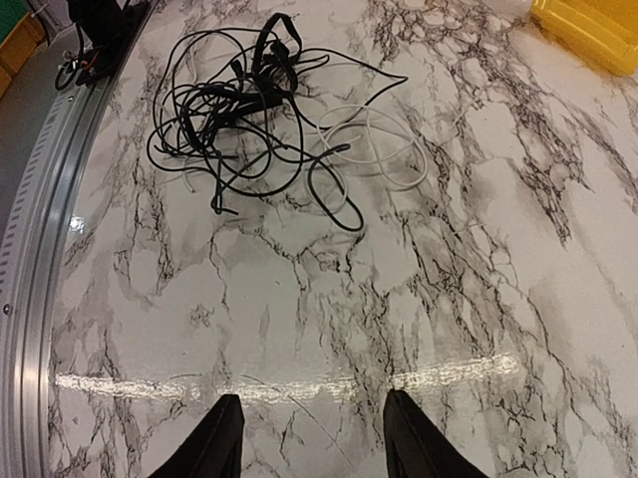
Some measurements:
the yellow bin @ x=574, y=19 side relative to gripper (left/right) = Right.
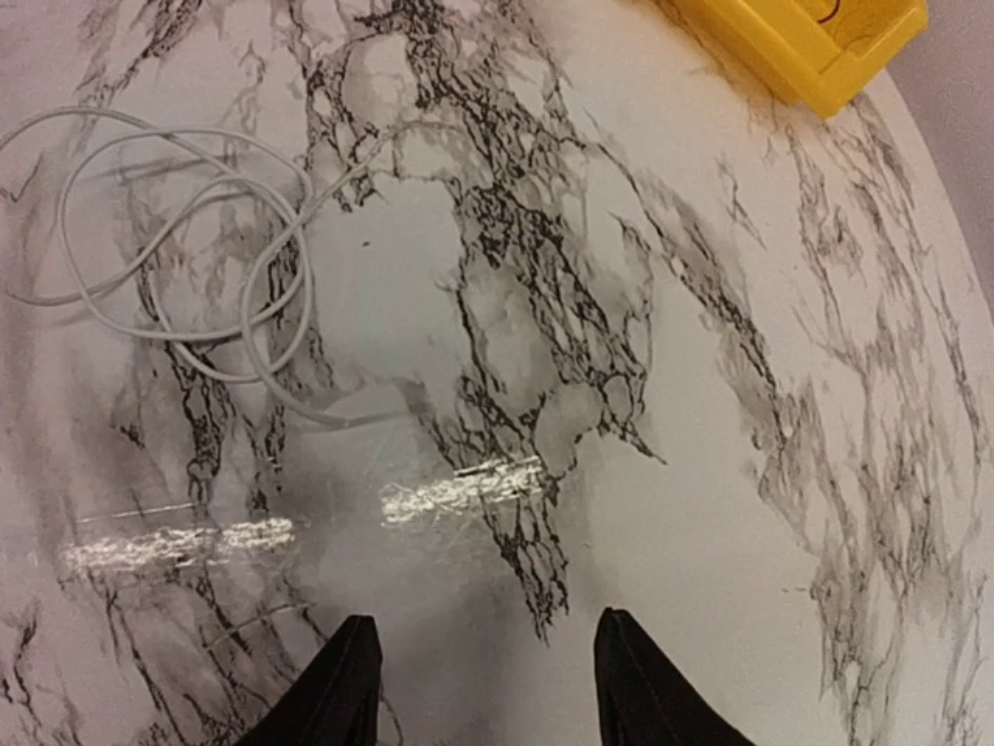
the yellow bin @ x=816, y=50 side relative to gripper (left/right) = Right.
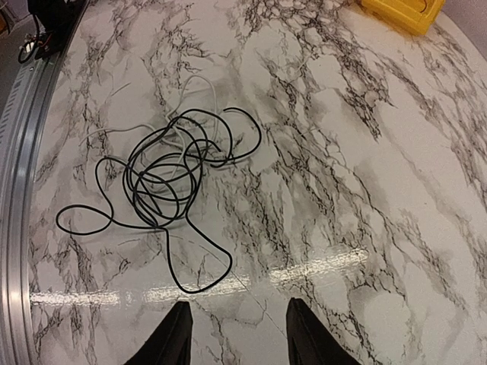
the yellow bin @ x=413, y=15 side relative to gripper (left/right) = Right.
